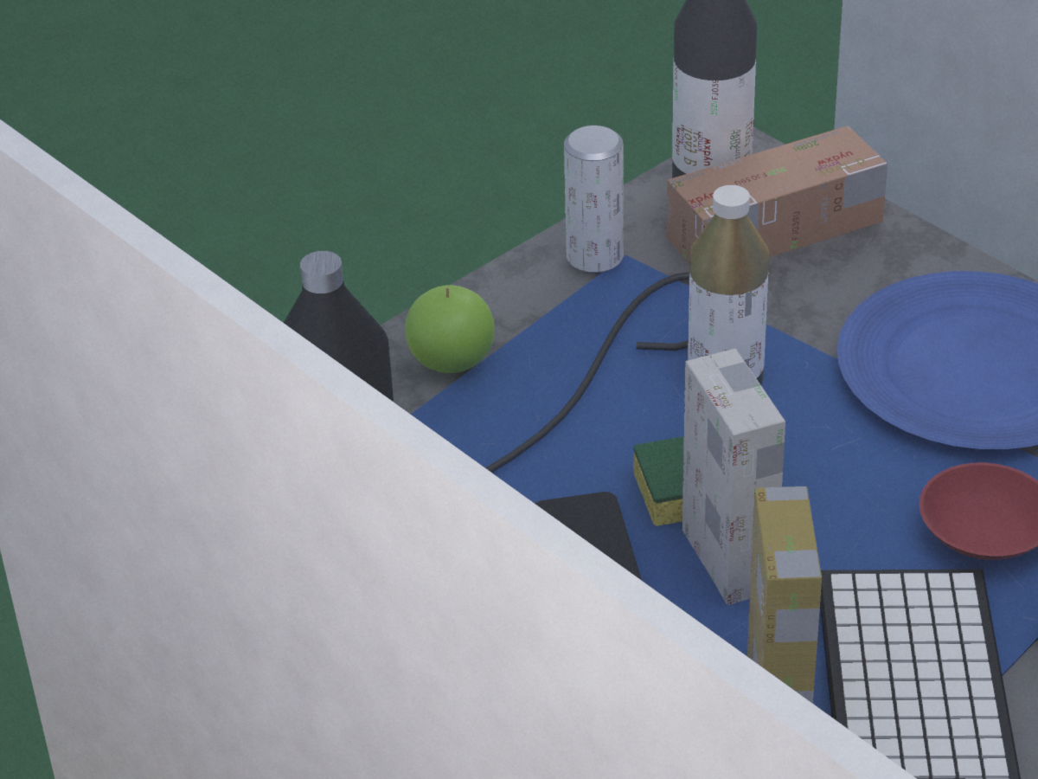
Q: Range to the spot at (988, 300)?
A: 2.14 m
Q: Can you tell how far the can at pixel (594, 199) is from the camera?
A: 2.15 m
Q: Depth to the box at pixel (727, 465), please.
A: 1.79 m
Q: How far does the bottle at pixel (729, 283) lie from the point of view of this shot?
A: 1.98 m
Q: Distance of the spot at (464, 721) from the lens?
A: 1.46 m
